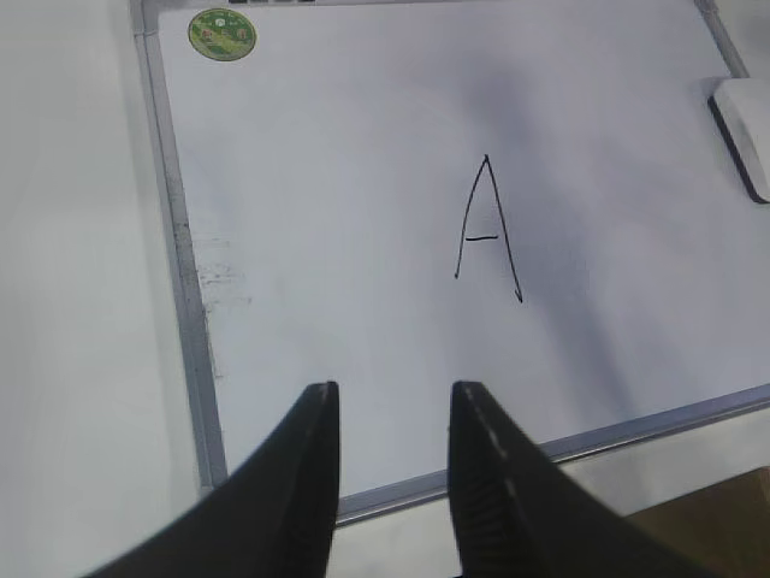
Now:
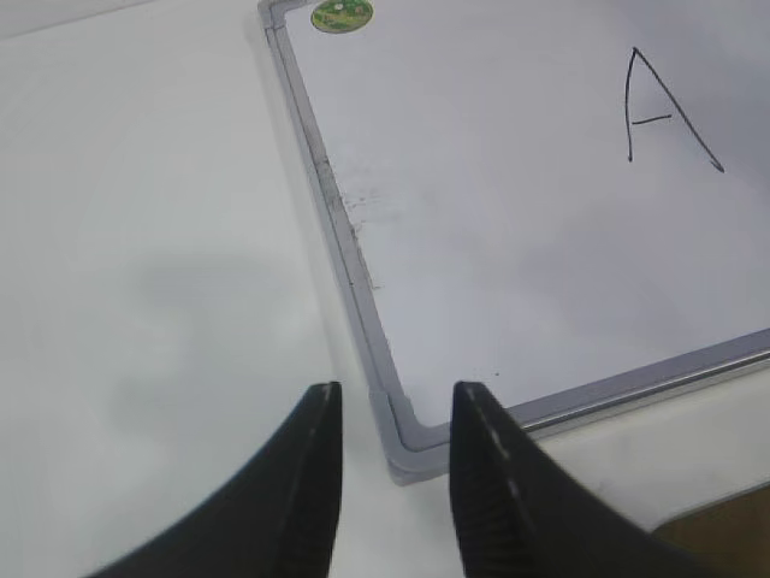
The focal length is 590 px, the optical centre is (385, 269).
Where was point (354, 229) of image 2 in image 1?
[205, 309]
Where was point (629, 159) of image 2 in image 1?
[455, 276]
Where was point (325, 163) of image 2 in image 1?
[184, 226]
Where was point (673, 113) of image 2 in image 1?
[499, 235]
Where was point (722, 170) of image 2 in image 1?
[521, 301]
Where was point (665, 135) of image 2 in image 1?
[488, 257]
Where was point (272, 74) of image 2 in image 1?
[137, 92]
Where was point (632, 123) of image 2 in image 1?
[465, 238]
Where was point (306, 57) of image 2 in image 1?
[177, 82]
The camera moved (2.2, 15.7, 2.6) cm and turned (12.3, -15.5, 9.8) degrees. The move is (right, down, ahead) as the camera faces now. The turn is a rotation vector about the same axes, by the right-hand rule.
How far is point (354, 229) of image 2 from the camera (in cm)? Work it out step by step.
Match in image 1: (205, 309)
Lens distortion: small
With the camera's turn undone = (205, 309) rotated by (-12.3, 15.5, -9.8) degrees = (386, 453)
Parallax in y = 453 - 229 = 224 px
Pixels from centre = 453 - 269 = 184 px
Depth = (focal length * move down - pixels from centre * move ahead) / parallax = (590 * 15.7 - 184 * 2.6) / 224 = (9263 - 478.4) / 224 = 8784.6 / 224 = 39.2 cm
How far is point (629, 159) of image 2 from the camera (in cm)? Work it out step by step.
Match in image 1: (455, 276)
Lens distortion: small
With the camera's turn undone = (455, 276) rotated by (-12.3, 15.5, -9.8) degrees = (642, 382)
Parallax in y = 382 - 159 = 223 px
Pixels from centre = 382 - 269 = 113 px
Depth = (focal length * move down - pixels from centre * move ahead) / parallax = (590 * 15.7 - 113 * 2.6) / 223 = (9263 - 293.8) / 223 = 8969.2 / 223 = 40.2 cm
